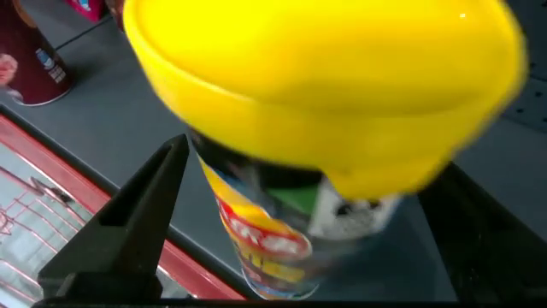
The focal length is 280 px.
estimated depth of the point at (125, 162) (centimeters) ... 26.9
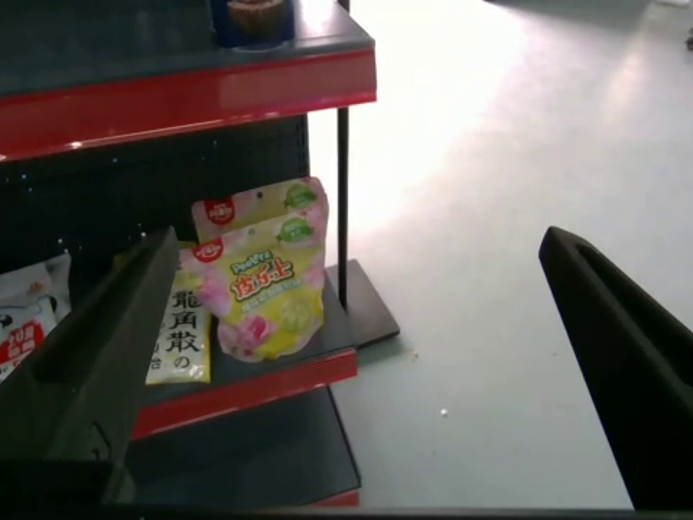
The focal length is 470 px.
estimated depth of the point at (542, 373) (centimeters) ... 139.2
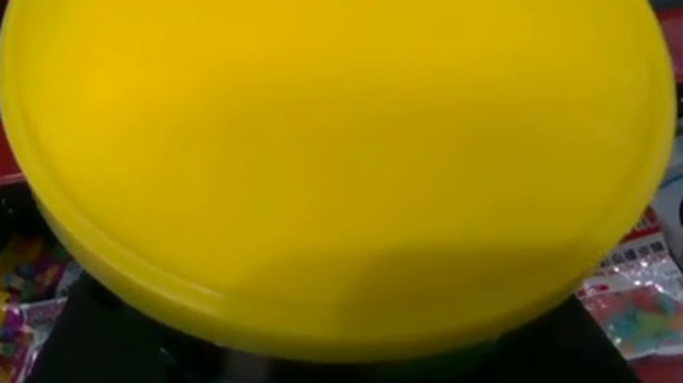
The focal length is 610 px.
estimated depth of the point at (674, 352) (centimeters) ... 64.7
